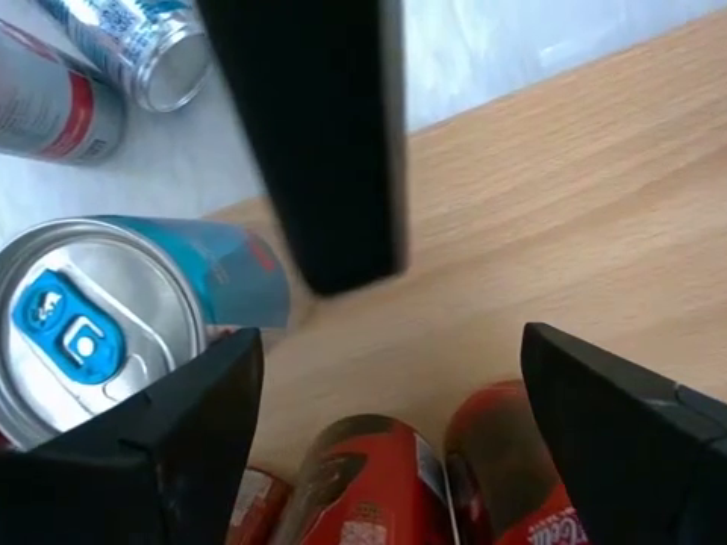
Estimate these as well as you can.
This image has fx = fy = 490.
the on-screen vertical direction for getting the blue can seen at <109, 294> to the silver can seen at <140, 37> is up
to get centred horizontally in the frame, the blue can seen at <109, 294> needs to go right.
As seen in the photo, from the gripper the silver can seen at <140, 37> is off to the left.
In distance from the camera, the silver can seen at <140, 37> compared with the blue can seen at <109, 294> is farther.
